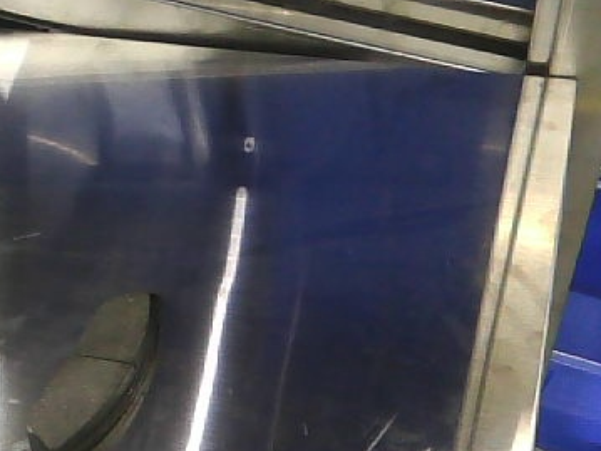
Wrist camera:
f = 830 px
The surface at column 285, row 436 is zero centimetres above the tabletop.
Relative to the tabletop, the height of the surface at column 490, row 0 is three centimetres.
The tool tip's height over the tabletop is nineteen centimetres.
